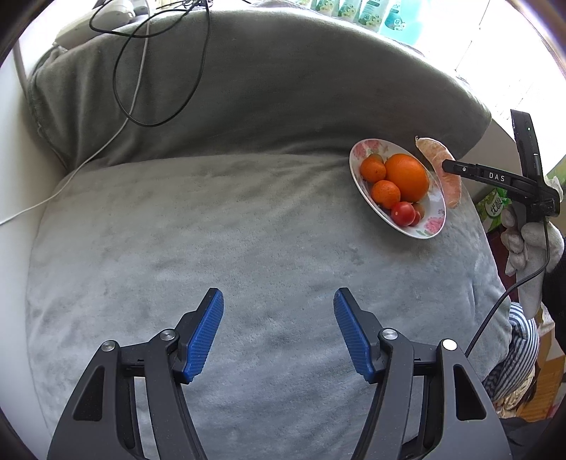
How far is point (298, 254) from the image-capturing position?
233 mm

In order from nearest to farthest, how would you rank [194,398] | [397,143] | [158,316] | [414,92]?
[194,398] < [158,316] < [414,92] < [397,143]

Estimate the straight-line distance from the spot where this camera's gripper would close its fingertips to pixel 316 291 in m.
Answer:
0.098

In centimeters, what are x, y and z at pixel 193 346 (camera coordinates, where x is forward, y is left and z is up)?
(6.9, 3.2, -4.2)

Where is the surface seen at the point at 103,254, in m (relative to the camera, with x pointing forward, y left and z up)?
(0.192, 0.203, -0.023)

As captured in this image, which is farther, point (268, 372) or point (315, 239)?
point (315, 239)

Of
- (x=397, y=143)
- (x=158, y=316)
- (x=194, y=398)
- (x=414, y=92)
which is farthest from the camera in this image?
(x=397, y=143)

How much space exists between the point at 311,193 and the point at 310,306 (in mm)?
139

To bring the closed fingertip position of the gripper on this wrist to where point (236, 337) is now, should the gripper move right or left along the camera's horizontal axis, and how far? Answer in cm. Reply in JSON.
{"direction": "left", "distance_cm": 3.9}

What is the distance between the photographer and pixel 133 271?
0.193 meters

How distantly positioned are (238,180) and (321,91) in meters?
0.161

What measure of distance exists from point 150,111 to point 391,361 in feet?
1.114

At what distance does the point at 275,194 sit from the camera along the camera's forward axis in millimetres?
261

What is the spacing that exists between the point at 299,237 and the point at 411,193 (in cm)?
16.9

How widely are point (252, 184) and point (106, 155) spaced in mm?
257

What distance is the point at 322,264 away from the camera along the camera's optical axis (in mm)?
232

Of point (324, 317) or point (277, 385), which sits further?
point (324, 317)

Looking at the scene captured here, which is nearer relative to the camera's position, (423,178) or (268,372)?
(268,372)

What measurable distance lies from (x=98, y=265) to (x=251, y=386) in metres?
0.211

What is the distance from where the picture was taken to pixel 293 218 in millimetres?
250

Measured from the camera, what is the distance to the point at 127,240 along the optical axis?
8.09 inches

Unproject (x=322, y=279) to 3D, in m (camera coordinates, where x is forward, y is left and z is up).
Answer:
(0.225, -0.046, -0.047)

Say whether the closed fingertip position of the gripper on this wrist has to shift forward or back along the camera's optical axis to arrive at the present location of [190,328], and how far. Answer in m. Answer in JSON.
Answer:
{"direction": "back", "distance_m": 0.053}

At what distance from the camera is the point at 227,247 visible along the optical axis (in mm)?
224

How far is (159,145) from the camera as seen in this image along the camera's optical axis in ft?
0.896

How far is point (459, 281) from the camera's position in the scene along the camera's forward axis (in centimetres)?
25.0

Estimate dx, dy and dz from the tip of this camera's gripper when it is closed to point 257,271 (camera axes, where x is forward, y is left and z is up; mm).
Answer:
(87, 22, -3)
